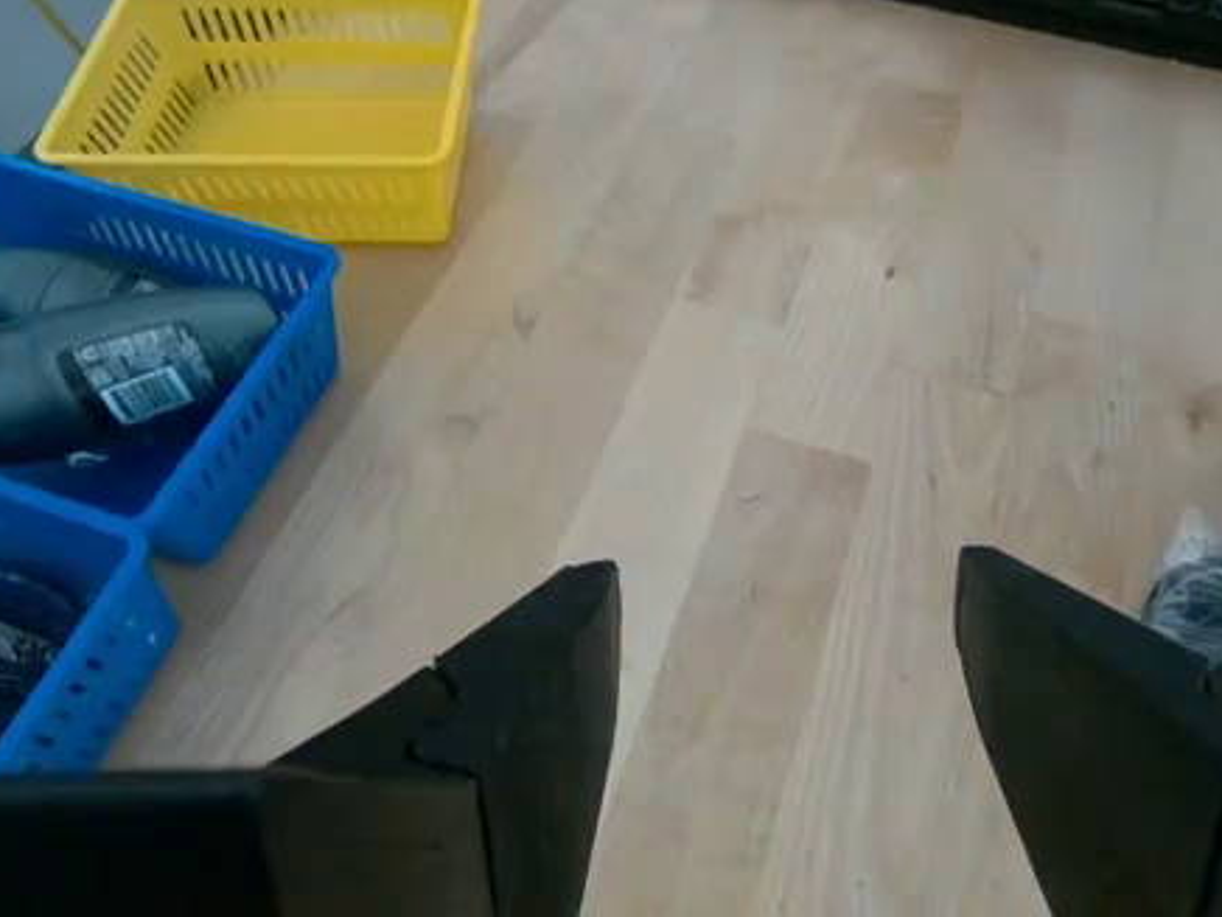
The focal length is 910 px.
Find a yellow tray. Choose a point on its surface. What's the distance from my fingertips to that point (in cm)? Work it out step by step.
Where the fingertips would meet: at (783, 580), depth ≈ 11.0 cm
Yellow tray: at (264, 102), depth ≈ 42.1 cm
Ahead = object depth - fingertip depth = 42.1 - 11.0 = 31.1 cm
Right of the fingertips ≈ -21.3 cm
Down from the fingertips ≈ -16.8 cm
Straight-line distance = √(ahead² + right² + down²) = √(31.1² + (-21.3)² + (-16.8)²) = 41.3 cm
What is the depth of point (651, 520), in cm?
31.8
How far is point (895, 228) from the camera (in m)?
0.40
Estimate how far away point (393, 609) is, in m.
0.30
